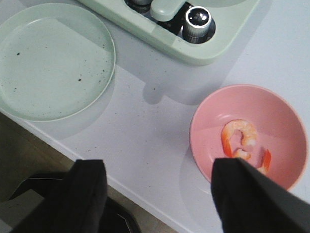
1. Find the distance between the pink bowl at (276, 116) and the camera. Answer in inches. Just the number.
12
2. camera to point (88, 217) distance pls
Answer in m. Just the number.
0.08
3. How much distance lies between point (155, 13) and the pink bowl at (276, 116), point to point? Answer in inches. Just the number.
8
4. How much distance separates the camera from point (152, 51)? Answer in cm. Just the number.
38
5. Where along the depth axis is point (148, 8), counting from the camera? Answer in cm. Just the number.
33
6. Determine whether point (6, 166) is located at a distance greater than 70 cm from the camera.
Yep
